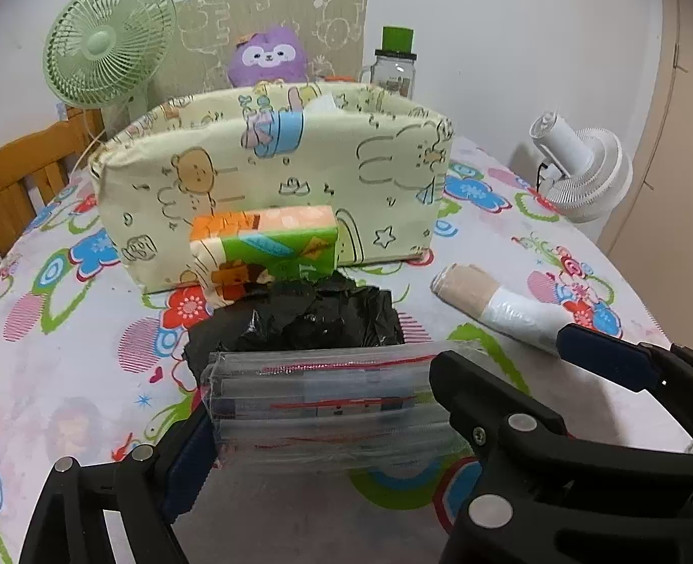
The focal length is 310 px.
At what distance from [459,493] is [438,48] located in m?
0.75

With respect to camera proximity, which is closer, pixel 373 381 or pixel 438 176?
pixel 373 381

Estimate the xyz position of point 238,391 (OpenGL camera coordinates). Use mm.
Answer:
(-35, -35, -92)

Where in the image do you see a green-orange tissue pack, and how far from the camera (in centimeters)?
(267, 245), 13.9 centimeters

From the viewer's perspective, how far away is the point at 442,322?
172 mm

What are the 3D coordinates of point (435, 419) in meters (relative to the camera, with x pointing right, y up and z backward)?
(0.033, -0.050, -0.103)

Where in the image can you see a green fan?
[108, 50]

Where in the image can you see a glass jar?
(396,68)

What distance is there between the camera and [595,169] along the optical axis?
1.687 ft

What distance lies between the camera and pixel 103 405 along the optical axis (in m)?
0.12

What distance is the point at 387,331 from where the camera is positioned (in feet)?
0.45

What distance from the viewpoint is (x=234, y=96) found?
0.23m

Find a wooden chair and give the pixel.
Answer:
[5, 194]

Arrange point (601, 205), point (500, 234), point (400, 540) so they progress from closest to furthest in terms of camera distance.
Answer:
point (400, 540) → point (500, 234) → point (601, 205)

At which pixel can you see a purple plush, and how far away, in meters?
[270, 57], 0.410 meters

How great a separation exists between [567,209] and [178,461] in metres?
0.80

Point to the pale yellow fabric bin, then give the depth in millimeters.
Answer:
(273,174), 142 millimeters

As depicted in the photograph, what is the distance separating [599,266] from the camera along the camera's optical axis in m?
0.23

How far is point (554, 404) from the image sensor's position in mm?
132

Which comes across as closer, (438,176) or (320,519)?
(320,519)

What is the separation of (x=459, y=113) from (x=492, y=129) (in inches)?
4.49

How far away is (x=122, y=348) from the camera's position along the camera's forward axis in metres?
0.14

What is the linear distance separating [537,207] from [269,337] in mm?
335
